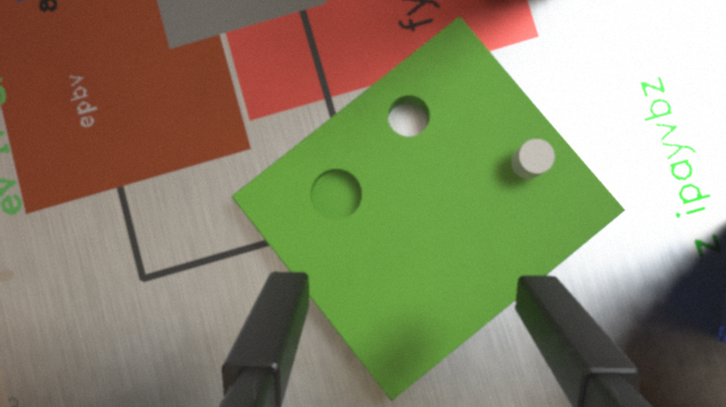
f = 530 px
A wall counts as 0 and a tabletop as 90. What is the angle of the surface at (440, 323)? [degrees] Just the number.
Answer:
90
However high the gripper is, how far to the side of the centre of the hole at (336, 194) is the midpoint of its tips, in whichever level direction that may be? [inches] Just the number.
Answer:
1.5
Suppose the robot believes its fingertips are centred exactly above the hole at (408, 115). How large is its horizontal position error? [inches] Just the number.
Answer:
2.3
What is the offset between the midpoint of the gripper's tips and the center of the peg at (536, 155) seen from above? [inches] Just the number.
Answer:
2.3
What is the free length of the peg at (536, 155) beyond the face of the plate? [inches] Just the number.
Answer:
0.4
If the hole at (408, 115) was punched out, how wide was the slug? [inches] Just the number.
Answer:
0.6
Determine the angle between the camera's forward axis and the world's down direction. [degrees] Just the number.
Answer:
8
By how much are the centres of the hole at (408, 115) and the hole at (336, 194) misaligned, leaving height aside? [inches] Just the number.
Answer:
1.4
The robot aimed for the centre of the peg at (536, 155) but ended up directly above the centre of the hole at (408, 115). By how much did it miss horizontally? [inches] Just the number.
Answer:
1.7
